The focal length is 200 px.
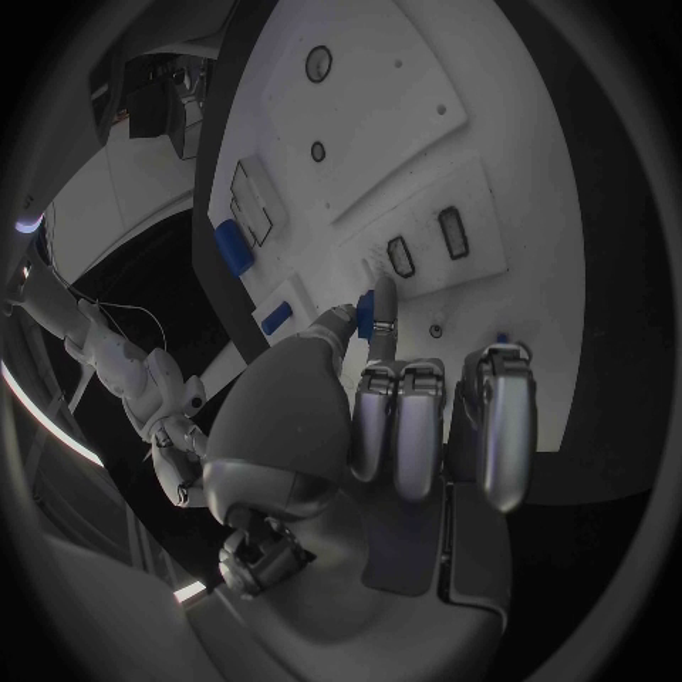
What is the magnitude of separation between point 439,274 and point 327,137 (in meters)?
0.102

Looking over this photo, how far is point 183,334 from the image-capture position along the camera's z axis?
3.536ft

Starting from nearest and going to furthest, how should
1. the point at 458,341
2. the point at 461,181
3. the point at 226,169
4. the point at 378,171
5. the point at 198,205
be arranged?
the point at 461,181
the point at 378,171
the point at 458,341
the point at 226,169
the point at 198,205

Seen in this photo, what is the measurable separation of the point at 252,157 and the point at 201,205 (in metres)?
0.246

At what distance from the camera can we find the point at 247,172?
0.452ft

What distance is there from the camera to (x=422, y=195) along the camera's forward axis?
90 mm

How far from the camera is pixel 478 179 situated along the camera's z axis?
2.69 inches

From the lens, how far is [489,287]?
9.8 cm

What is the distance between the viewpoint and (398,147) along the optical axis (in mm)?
82

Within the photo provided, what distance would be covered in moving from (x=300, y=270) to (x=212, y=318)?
1.398m

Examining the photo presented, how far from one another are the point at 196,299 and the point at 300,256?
141.9cm

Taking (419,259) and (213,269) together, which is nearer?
(419,259)

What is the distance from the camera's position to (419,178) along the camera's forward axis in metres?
0.091

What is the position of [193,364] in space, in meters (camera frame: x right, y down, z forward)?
(-1.067, 0.113, 1.120)

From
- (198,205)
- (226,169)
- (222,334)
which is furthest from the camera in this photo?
(222,334)

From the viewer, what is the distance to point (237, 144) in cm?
14.8

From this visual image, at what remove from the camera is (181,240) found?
3.432 feet

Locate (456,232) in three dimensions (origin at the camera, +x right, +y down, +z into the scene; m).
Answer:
(0.062, -0.049, 0.089)

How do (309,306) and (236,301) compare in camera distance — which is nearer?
(309,306)

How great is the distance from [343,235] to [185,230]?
5.343 ft

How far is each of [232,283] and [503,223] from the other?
40.8 centimetres

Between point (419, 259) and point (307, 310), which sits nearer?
point (419, 259)

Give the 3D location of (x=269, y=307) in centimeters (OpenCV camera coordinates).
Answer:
(-10.3, -4.1, 25.1)
